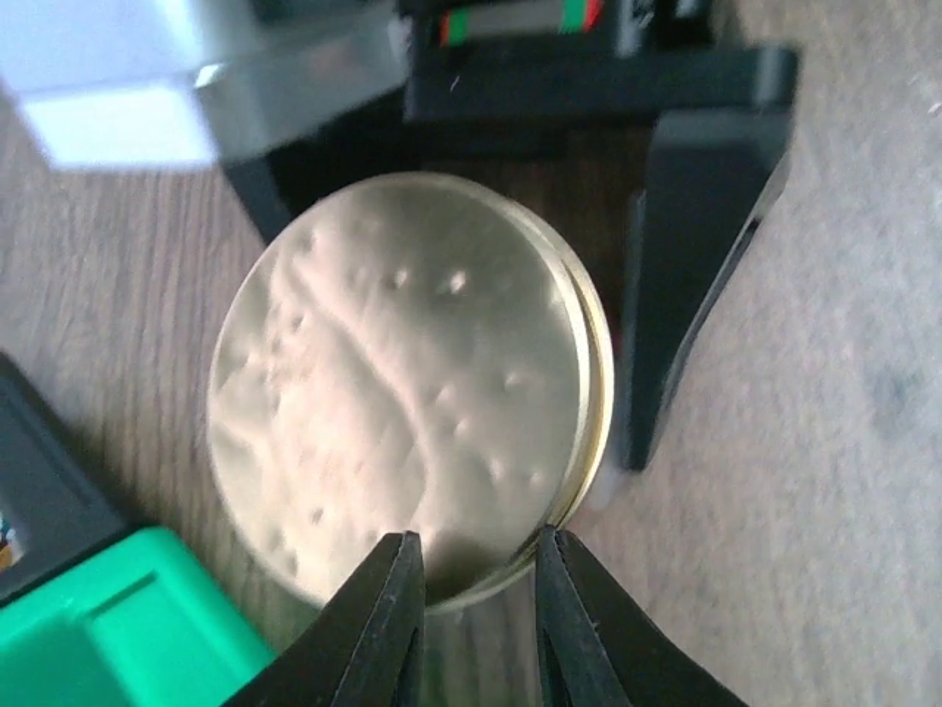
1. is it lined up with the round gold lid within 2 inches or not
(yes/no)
yes
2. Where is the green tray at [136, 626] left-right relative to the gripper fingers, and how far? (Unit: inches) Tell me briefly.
3.5 inches left to line up with the green tray.
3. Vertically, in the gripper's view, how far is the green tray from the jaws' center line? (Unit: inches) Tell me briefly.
Jog 2.2 inches down.
